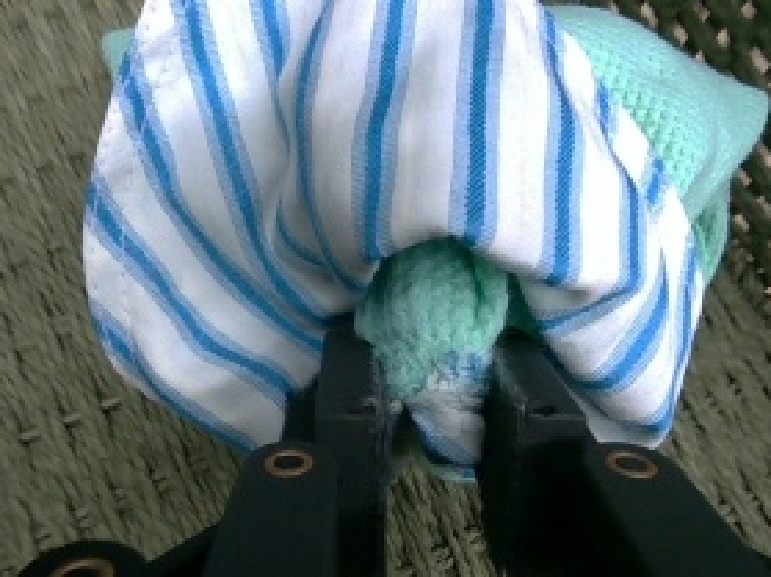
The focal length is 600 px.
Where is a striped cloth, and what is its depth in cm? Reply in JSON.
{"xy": [335, 131], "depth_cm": 7.8}
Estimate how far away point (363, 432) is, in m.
0.077
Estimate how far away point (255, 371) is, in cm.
9.8
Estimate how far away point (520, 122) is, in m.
0.076
